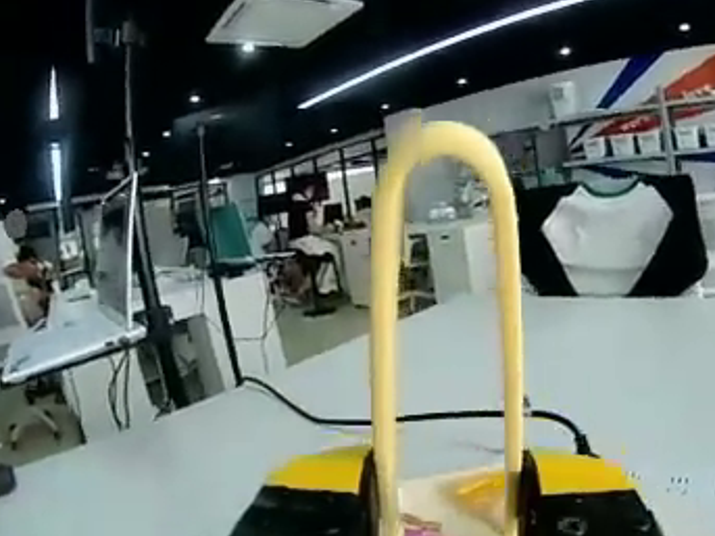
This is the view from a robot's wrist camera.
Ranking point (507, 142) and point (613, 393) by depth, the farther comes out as point (507, 142).
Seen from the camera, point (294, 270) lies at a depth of 4.73 m.
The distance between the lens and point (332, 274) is 4.57 m.
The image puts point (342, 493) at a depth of 0.08 m.
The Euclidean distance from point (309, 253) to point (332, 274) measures 0.34 m.
